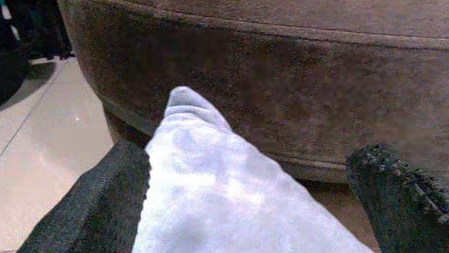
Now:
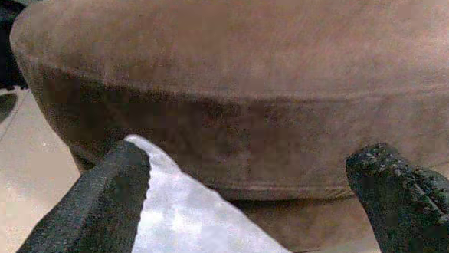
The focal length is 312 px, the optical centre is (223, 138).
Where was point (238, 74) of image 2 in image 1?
[328, 8]
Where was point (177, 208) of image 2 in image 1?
[232, 173]
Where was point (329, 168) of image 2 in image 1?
[422, 147]
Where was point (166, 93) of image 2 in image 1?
[232, 29]
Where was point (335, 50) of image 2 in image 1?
out of view
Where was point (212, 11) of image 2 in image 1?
out of view
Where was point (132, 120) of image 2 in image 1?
[184, 68]
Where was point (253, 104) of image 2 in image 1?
[343, 50]
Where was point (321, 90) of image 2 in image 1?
[437, 36]
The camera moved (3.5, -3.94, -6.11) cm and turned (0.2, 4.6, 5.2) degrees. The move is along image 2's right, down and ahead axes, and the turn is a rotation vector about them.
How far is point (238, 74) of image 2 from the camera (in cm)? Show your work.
Same point in image 1: (328, 8)
Lens distortion: small
Corrected for the turn = (328, 8) rotated by (-0.2, -4.6, -5.2) degrees = (289, 4)
Shift in y = 4 − 74 = -70 px
Pixels from centre = 4 − 138 = -134 px
Depth = (focal length × move down − pixels from centre × move ahead) ÷ shift = (312 × (-3.94) − (-134) × (-6.11)) ÷ (-70) = (-1229.28 − 818.74) ÷ (-70) = -2048.02 ÷ (-70) = 29.3 cm
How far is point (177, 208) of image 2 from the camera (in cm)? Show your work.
Same point in image 1: (232, 173)
Lens distortion: small
Corrected for the turn = (232, 173) rotated by (-0.2, -4.6, -5.2) degrees = (210, 174)
Shift in y = 174 − 208 = -34 px
Pixels from centre = 174 − 138 = 36 px
Depth = (focal length × move down − pixels from centre × move ahead) ÷ shift = (312 × (-3.94) − 36 × (-6.11)) ÷ (-34) = (-1229.28 − (-219.96)) ÷ (-34) = -1009.32 ÷ (-34) = 29.7 cm
